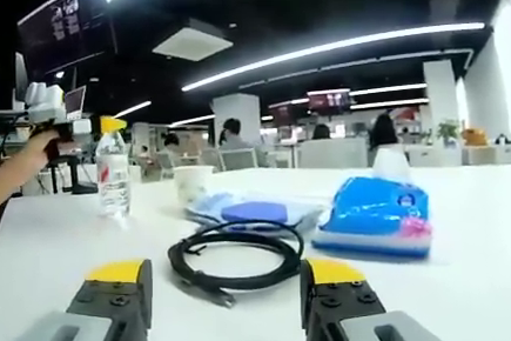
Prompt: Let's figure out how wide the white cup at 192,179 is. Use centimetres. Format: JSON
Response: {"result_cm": 5.5}

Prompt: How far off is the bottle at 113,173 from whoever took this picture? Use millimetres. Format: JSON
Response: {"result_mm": 421}

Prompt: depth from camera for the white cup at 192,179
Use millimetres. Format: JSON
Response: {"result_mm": 434}

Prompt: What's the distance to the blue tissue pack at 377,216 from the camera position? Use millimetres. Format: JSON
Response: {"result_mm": 206}

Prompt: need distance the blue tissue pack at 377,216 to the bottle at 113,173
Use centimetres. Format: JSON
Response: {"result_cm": 41.1}

